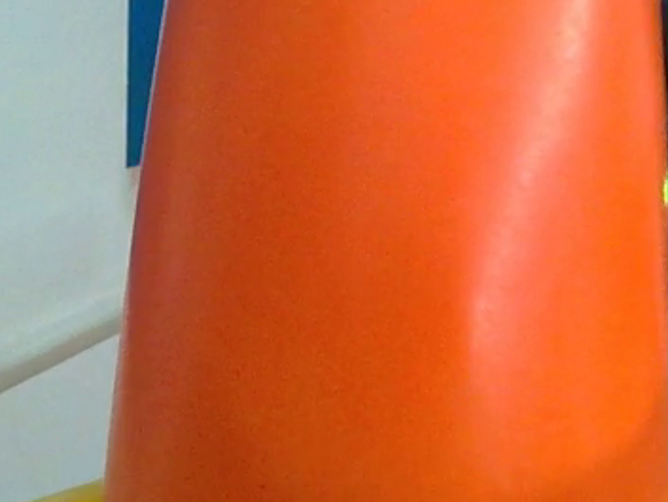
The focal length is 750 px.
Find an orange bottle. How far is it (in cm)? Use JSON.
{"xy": [390, 468], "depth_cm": 5.2}
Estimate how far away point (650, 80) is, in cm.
6.9
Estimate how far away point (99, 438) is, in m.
0.47
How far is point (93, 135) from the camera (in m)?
0.53
